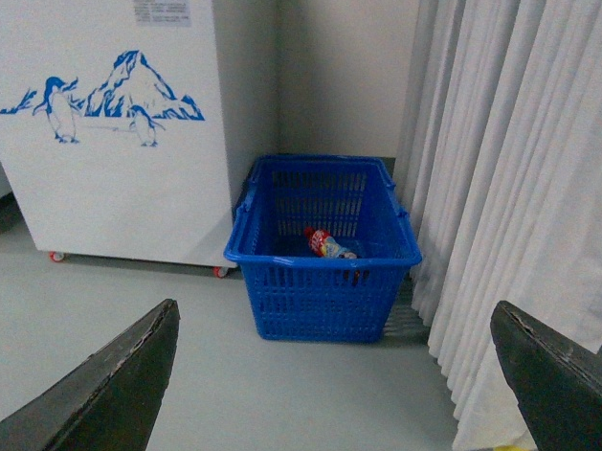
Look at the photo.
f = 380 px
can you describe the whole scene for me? a blue crate sits on a plain grey floor with a small red and pale item in it. to the left is a large white panel on red wheels with a blue mountain drawing on it, and a white curtain hangs on the right. dark gripper fingers poke in from the lower left and right.
Please tell me the depth of the point at (x=326, y=246) as seen from the camera. Report lengths in cm. Tell me briefly. Somewhere near 98.2 cm.
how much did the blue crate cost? i can't tell what the crate cost from a photo.
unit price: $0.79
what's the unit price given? the unit price is $0.79.
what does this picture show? a blue plastic crate with a small red and whitish item inside sits on a grey floor between a big white panel on wheels and a white curtain.
Hey, which is nearer the camera, the surface at (x=44, y=104) or the surface at (x=577, y=191)? Tell me briefly. Looks like the surface at (x=577, y=191).
